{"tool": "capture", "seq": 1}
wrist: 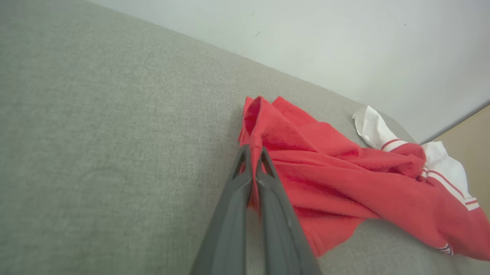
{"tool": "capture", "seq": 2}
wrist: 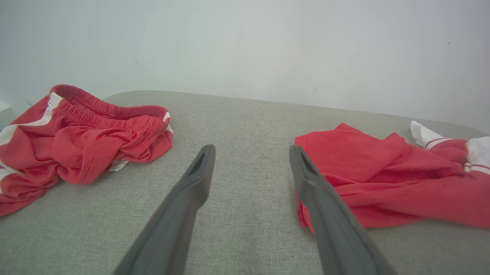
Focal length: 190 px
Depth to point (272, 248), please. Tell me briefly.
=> The depth is 17.4 centimetres.
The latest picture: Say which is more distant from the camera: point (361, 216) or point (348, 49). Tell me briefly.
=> I think point (348, 49).
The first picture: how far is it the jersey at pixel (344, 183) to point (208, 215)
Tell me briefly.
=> Around 11.5 centimetres, point to point.
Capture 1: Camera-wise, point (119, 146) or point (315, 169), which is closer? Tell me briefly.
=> Closer: point (119, 146)
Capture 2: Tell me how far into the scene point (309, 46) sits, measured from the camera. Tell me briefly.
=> I'd estimate 55.5 centimetres.
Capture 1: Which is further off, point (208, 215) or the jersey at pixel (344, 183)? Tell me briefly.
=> The jersey at pixel (344, 183) is more distant.
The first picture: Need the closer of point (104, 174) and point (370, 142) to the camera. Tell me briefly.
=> I'd say point (104, 174).
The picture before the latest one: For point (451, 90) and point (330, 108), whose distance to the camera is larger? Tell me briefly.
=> It's point (451, 90).
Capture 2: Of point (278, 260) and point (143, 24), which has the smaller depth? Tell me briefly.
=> The closer one is point (278, 260).
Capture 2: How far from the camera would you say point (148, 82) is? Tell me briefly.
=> Around 62.2 centimetres.
